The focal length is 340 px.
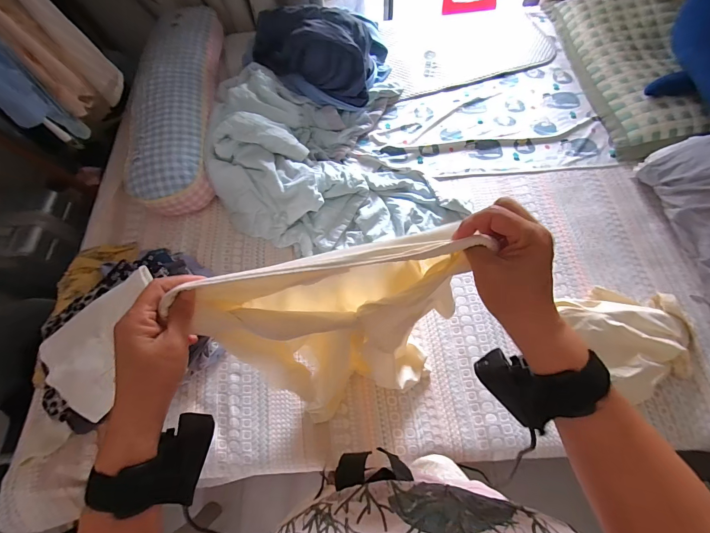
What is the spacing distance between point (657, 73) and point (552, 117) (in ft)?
1.103

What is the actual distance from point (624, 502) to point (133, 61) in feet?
5.899

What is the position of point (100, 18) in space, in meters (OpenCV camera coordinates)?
(-0.930, -0.908, 1.218)

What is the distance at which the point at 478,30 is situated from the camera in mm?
1291

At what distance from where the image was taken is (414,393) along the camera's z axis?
78.2cm

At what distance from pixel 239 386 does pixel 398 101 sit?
100.0cm

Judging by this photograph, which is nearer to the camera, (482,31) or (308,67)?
(308,67)

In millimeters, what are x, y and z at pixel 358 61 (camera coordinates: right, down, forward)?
(10, -598, 978)

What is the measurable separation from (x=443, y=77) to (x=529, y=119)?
0.319 metres

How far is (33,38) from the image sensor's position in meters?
0.836

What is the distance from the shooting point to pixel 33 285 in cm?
112.6

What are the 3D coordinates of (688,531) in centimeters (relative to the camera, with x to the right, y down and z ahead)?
(23.9, 18.9, 25.2)

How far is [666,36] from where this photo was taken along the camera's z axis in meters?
1.044

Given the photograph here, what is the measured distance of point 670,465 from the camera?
264 mm

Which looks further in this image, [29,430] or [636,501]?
[29,430]

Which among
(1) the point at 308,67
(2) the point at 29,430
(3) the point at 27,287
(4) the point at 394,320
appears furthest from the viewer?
(3) the point at 27,287

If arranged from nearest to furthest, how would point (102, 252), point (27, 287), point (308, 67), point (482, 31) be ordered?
1. point (102, 252)
2. point (308, 67)
3. point (27, 287)
4. point (482, 31)

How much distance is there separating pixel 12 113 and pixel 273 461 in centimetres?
99.6

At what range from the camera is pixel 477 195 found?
0.973 metres

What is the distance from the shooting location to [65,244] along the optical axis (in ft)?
3.405

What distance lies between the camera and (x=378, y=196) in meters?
0.968

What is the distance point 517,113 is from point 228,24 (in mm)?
1116

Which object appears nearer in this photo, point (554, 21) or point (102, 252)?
point (102, 252)
